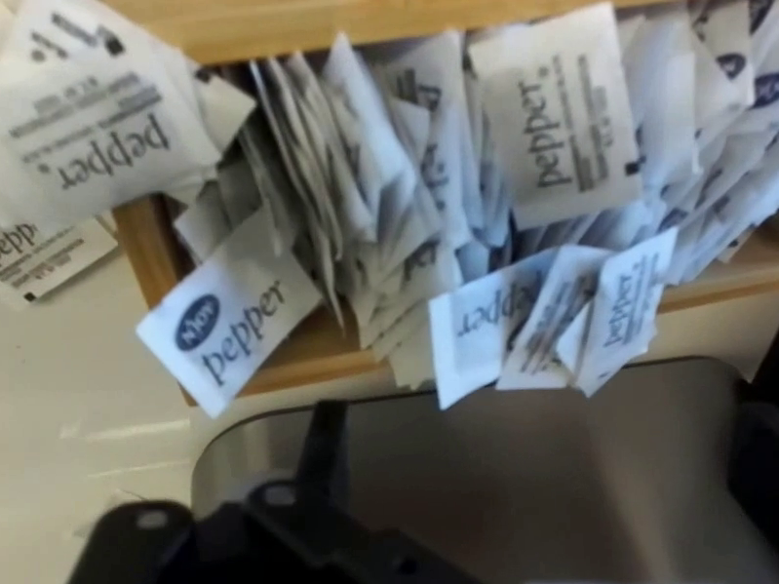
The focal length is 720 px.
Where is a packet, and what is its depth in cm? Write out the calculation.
Pixel: (231, 310)
Opposite edges: (173, 373), (294, 258)
Span in pixels = sqrt((294 - 173)^2 + (373 - 258)^2) = 167 px
Real span ≈ 3.6 cm
Depth = focal length * real span / span in pixels = 720 * 3.6 / 167 = 15.5 cm
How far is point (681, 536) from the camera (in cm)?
24.6
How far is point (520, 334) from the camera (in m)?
0.159
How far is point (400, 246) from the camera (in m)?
0.145
